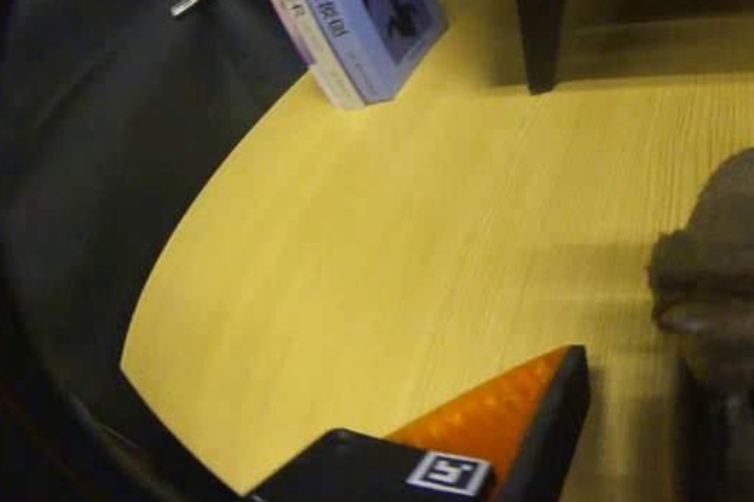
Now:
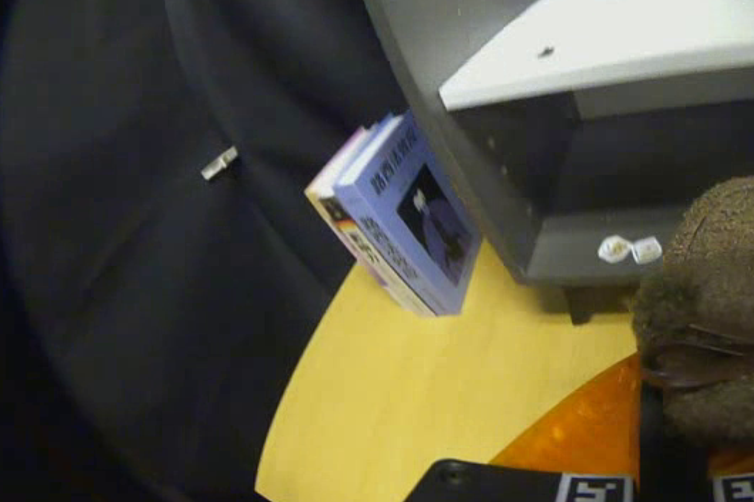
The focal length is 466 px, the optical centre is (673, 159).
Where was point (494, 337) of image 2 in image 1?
[423, 120]
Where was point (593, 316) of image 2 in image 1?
[559, 79]
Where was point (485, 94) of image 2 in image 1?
out of view
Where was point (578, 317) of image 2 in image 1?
[537, 84]
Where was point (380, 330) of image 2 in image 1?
[297, 134]
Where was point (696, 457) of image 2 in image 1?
on the gripper
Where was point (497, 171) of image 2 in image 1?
out of view
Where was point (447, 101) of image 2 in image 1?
out of view
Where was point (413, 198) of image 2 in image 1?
out of view
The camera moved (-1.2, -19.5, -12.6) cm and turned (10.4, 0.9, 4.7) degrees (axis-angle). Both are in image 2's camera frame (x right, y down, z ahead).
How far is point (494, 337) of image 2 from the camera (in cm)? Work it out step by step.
In image 1: (423, 120)
Lens distortion: too large to triangulate
Depth: about 47.8 cm
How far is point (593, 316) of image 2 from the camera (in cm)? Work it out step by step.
In image 1: (559, 79)
Lens distortion: too large to triangulate
Depth: about 48.9 cm
